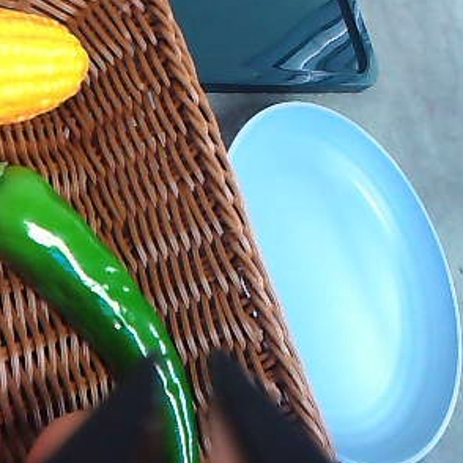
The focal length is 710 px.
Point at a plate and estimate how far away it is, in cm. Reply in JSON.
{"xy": [340, 222], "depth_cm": 44.0}
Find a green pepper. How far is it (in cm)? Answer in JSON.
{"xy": [19, 214], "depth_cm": 24.7}
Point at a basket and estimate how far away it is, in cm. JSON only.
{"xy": [131, 148], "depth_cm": 30.6}
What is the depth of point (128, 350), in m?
0.27
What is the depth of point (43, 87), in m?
0.27
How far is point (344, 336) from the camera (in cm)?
40.6
